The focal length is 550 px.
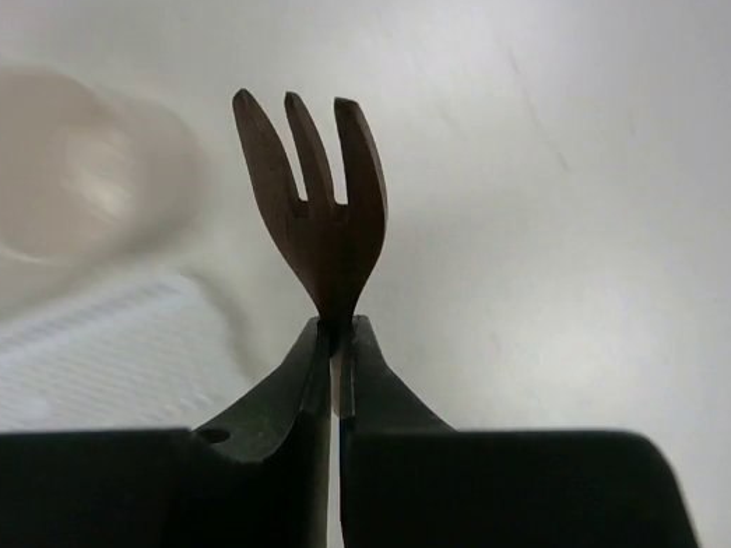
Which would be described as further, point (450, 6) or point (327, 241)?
point (450, 6)

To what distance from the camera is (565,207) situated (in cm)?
27.8

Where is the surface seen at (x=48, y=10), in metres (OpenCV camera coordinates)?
(-0.157, -0.131, 0.266)

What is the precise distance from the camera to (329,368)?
10.9cm

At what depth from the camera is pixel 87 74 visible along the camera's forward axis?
0.272 metres

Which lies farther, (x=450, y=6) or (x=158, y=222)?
(x=158, y=222)

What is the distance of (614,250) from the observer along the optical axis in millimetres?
282

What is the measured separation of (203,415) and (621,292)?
0.234m

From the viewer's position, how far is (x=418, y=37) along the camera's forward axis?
0.861ft

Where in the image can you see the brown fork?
(310,190)

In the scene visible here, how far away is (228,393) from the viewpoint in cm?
30.3

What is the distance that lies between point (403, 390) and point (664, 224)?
0.783 feet

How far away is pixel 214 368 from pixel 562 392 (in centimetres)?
18.9

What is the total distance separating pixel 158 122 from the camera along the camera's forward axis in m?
0.276

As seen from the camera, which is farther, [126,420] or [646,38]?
[126,420]

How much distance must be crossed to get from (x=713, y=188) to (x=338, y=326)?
0.765ft

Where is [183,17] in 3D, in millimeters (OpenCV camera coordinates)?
(-89, -126, 264)

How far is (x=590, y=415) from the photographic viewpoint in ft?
0.992
